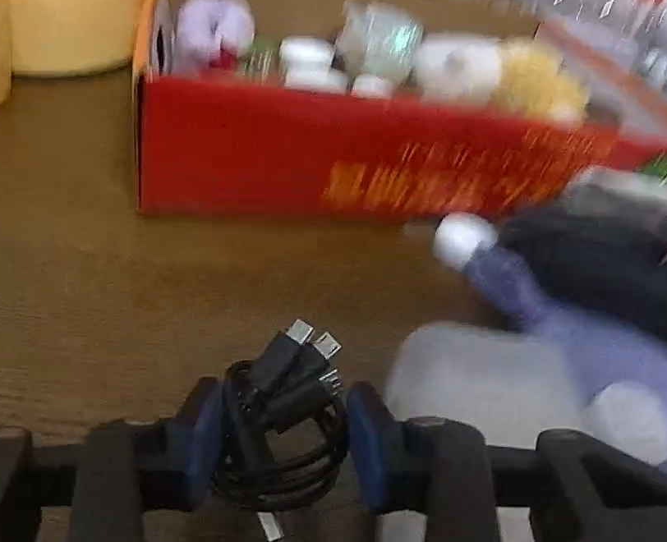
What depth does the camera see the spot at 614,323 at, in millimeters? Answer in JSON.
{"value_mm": 258}
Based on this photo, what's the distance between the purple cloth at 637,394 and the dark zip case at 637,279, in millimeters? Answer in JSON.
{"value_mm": 53}
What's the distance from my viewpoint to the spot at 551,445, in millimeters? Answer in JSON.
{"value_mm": 93}
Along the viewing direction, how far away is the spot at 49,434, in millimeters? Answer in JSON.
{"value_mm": 181}
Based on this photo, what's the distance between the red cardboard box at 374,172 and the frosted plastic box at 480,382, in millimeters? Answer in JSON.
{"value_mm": 135}
